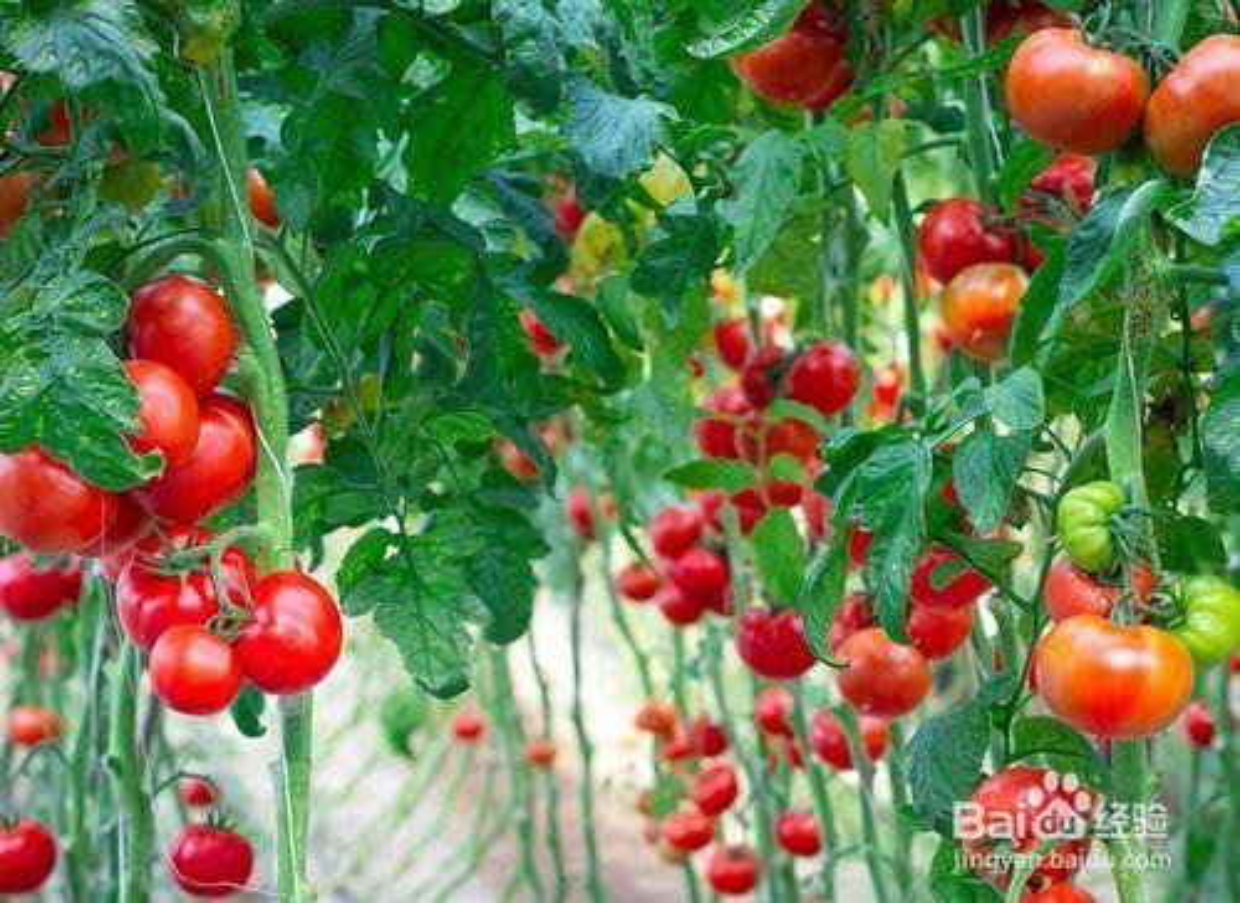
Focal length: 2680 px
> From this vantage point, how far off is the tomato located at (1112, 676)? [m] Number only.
1.28
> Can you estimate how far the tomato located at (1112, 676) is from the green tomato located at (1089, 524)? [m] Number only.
0.08
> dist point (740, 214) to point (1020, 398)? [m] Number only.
0.27
